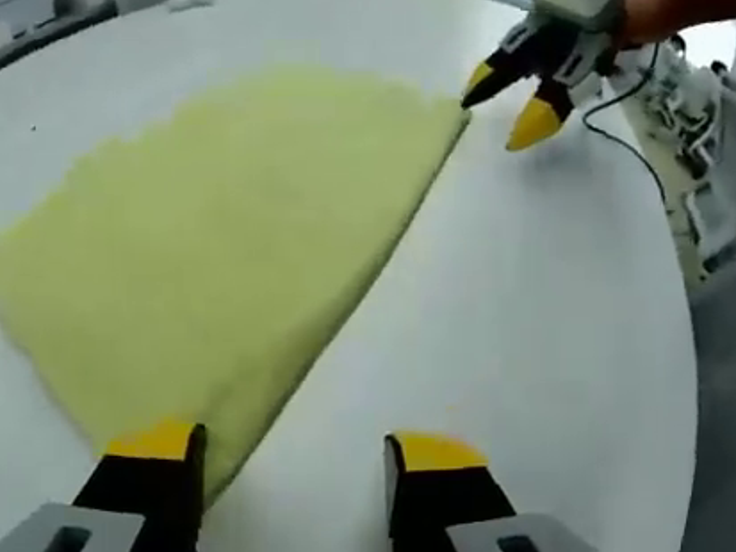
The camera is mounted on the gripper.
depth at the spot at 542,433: 0.138 m
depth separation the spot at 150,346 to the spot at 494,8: 0.979 m
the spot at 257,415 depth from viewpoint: 0.126 m
